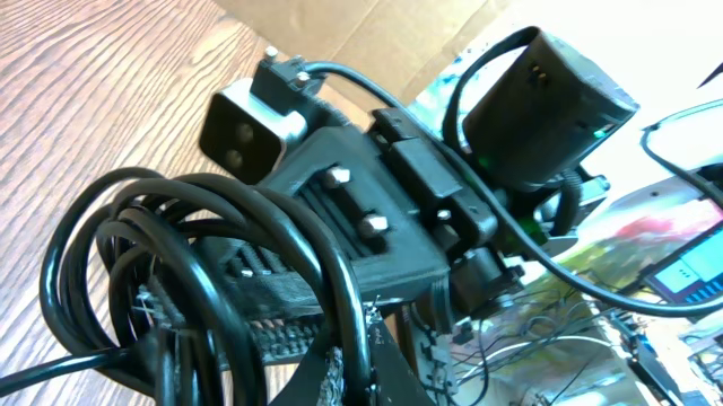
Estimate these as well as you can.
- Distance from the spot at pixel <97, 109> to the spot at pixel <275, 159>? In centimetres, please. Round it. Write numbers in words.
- Thirty-two centimetres
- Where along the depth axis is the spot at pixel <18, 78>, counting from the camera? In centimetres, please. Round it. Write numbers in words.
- Thirty-four centimetres
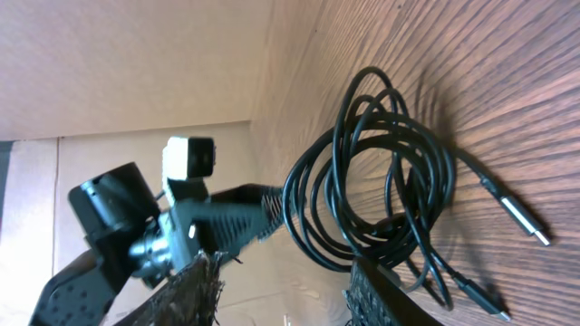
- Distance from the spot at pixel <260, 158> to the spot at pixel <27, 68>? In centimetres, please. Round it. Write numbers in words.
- Fifty-nine centimetres
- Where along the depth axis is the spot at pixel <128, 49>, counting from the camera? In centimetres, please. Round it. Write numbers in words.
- Fifty-nine centimetres
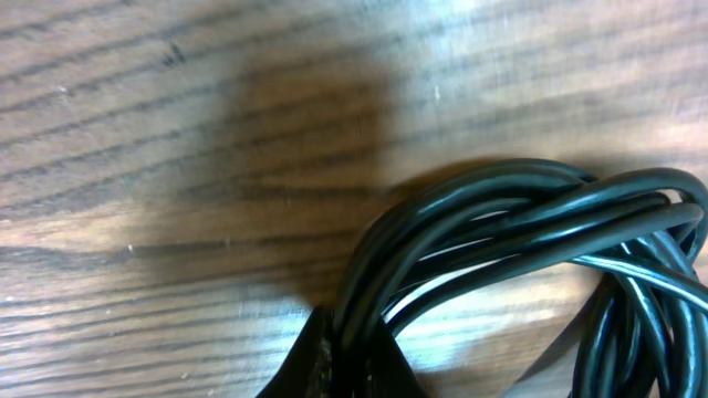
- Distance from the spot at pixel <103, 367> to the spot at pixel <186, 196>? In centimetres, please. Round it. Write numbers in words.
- Six centimetres
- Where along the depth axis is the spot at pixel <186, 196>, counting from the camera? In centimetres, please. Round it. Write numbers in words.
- Nine centimetres
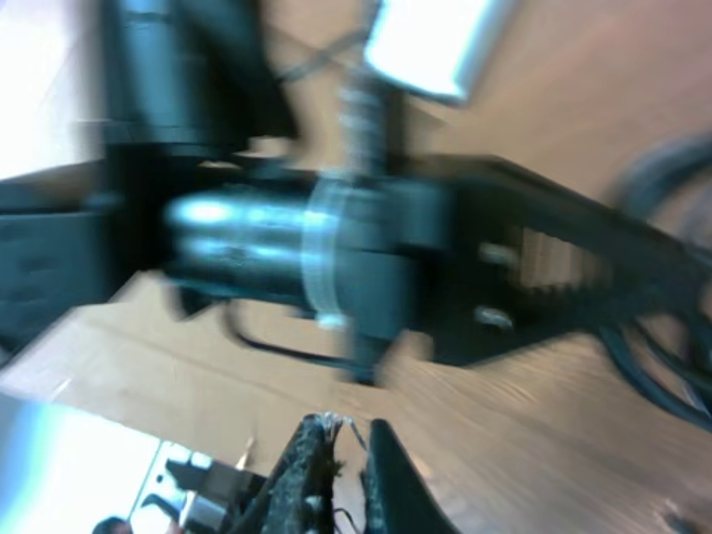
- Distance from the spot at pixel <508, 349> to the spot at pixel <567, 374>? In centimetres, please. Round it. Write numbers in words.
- Twenty-five centimetres
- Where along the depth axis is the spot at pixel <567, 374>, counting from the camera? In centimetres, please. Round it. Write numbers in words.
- Thirty-seven centimetres
